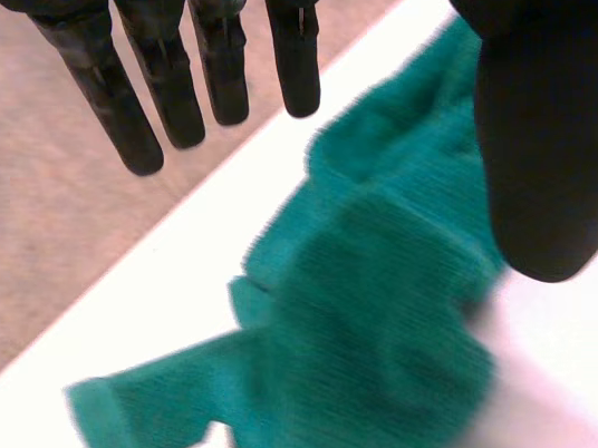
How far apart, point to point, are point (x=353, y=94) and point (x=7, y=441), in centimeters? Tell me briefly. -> The vector from point (x=353, y=94) to point (x=7, y=441) has a length of 55.0 centimeters.
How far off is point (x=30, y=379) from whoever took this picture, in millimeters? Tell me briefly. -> Looking through the camera, point (x=30, y=379) is about 508 millimeters away.
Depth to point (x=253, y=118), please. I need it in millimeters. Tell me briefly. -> From where the picture was taken, point (x=253, y=118) is about 766 millimeters away.
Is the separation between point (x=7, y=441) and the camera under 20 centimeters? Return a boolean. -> False
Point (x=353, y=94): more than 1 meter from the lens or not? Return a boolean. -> False
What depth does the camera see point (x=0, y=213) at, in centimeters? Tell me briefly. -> The distance from the camera to point (x=0, y=213) is 59.3 centimeters.
